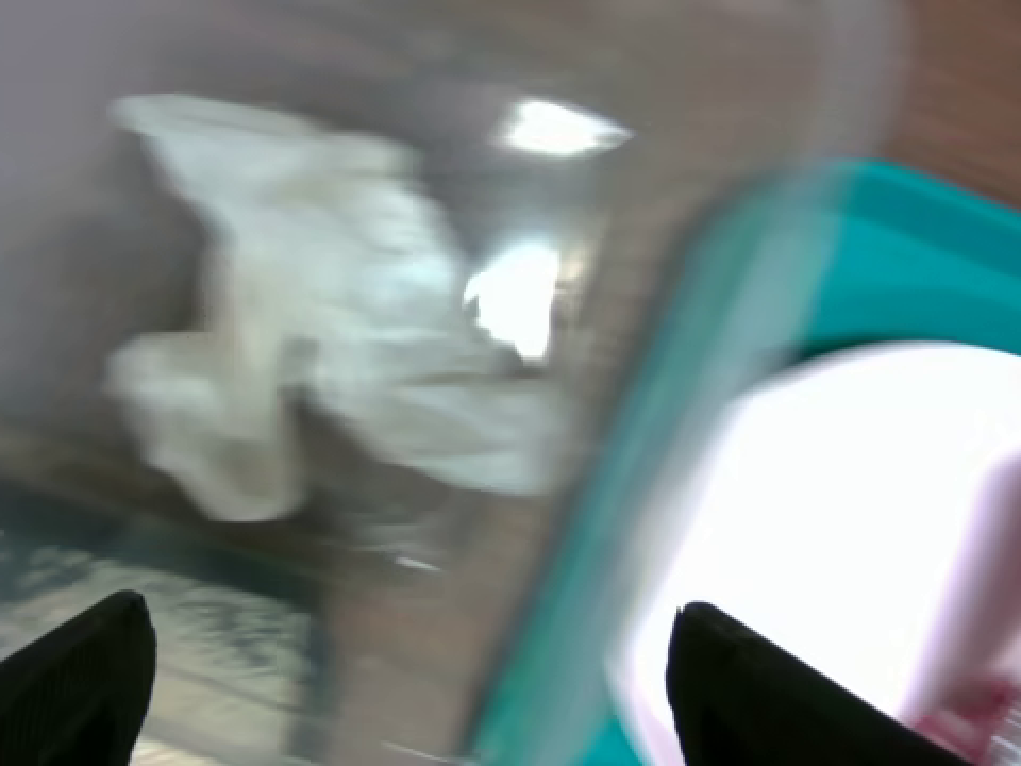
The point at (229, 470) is 1.3 inches above the tabletop.
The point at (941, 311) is 0.0 inches above the tabletop.
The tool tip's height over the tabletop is 5.7 inches.
